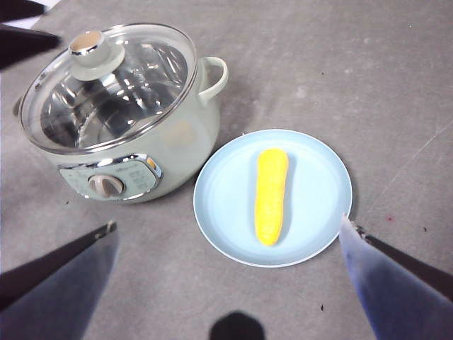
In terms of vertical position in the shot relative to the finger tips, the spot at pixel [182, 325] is further down.
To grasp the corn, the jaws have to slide right.
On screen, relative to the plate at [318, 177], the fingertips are lower.
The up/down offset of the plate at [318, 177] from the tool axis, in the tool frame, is 3.6 inches down.
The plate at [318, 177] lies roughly 12.3 inches from the fingertips.
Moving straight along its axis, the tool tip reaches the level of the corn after 9.1 inches.
